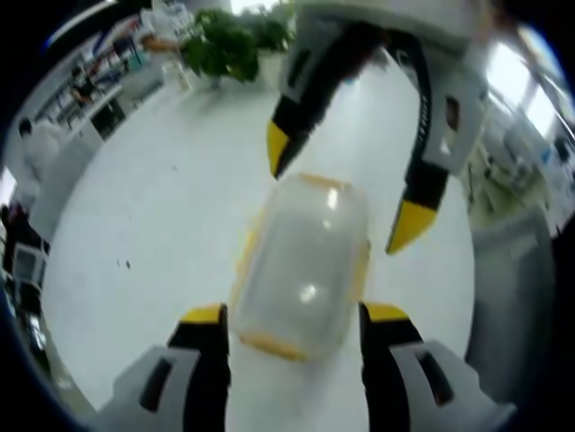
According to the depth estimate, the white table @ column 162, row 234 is 25.4 centimeters from the camera.
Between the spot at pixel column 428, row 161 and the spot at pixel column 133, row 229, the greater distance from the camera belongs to the spot at pixel column 133, row 229.
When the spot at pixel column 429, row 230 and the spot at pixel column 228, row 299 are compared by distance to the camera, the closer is the spot at pixel column 228, row 299.
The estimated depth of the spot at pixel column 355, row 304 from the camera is 20.6 centimeters.
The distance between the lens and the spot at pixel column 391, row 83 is 52.5 centimeters.
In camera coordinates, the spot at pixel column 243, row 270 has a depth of 22.9 centimeters.
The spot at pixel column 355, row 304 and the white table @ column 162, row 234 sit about 30.3 centimeters from each other.
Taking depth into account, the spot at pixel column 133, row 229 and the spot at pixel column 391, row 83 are 89.8 centimeters apart.
